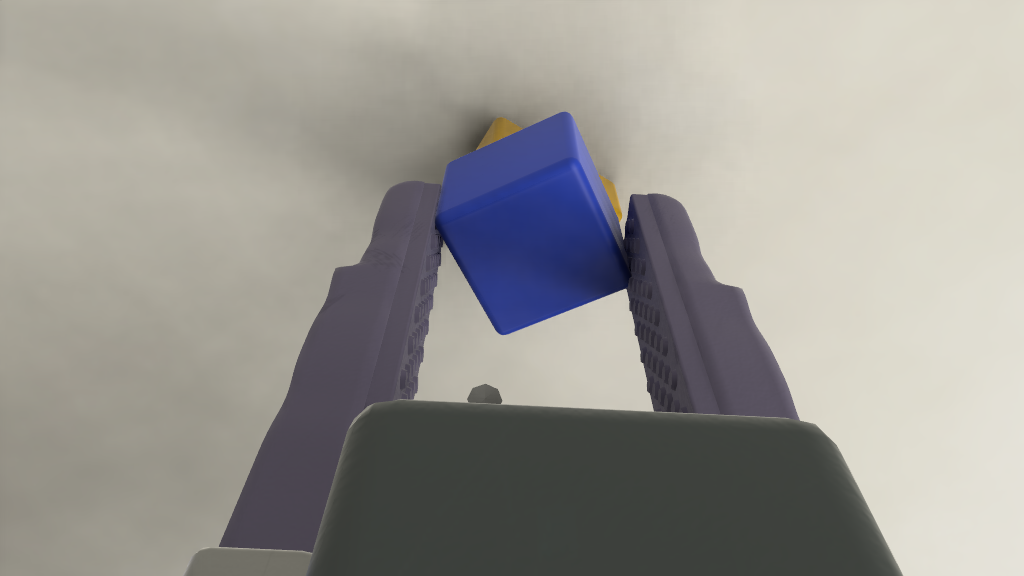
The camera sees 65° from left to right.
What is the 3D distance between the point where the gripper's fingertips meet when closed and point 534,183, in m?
0.023

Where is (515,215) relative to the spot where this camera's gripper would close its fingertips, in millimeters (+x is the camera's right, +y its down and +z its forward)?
(-4, 0, -19)

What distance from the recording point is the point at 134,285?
21.7 centimetres

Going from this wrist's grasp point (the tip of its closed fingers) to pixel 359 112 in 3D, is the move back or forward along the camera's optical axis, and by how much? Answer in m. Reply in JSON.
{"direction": "forward", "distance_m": 0.024}

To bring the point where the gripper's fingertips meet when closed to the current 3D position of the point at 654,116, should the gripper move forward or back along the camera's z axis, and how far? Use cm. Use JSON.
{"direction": "forward", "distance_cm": 2.3}

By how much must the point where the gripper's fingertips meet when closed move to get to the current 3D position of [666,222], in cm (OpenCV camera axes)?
(2.5, 0.1, -1.7)

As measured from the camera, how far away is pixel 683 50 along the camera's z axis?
18.4 cm

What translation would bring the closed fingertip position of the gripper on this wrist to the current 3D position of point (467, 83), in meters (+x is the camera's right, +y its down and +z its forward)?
(-0.015, -0.035, 0.020)

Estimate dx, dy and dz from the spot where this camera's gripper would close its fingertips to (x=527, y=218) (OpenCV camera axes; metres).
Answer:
(-0.002, 0.000, -0.019)

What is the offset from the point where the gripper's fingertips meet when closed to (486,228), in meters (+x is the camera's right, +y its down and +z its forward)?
(-0.009, 0.002, -0.018)

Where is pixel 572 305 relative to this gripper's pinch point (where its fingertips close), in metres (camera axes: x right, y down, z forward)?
(0.008, 0.017, -0.009)

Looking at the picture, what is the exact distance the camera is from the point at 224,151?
197 mm

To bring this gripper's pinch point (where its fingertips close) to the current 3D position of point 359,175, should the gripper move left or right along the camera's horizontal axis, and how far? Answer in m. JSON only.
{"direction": "left", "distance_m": 0.043}

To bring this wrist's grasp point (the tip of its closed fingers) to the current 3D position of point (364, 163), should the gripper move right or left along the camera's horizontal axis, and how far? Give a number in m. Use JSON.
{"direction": "left", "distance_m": 0.041}

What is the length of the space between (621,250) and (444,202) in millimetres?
36

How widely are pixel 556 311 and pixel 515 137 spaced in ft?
0.125

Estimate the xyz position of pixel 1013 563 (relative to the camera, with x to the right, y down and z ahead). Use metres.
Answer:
(0.169, 0.093, 0.268)

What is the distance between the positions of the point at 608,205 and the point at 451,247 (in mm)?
37

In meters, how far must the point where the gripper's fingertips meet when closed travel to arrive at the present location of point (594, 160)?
0.038

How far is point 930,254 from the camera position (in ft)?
0.687
